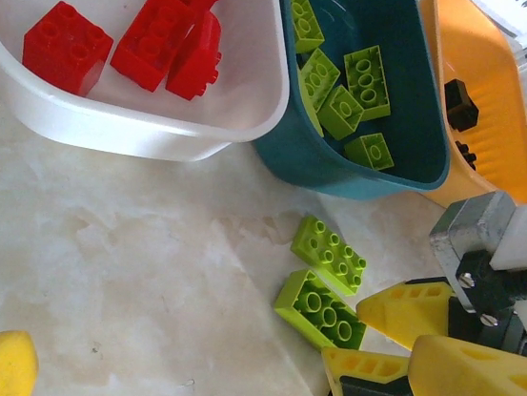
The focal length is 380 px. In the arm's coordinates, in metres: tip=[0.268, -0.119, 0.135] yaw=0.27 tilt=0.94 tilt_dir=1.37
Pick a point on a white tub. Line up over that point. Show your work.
White tub: pixel (121, 117)
Where the gripper would land: (96, 351)
Error right in the picture ≈ -0.017 m (as if seen from straight overhead; perspective puts the point's pixel right of the landing spot)
Error up in the picture ≈ 0.095 m
Picture right, in the arm's axes = (cos(yaw), sin(yaw)) = (cos(0.27), sin(0.27)) = (0.964, 0.267)
Picture up, in the arm's axes = (-sin(yaw), cos(yaw)) = (-0.267, 0.964)
Move = error right × picture right + error up × picture up = -0.017 × (0.964, 0.267) + 0.095 × (-0.267, 0.964) = (-0.042, 0.087) m
Target = tip + move = (0.268, -0.119) + (-0.042, 0.087) = (0.226, -0.032) m
Length of the move = √((-0.042)² + 0.087²) = 0.097 m
Lined up to begin with (within 0.02 m)? 0.097 ≥ 0.02, so no
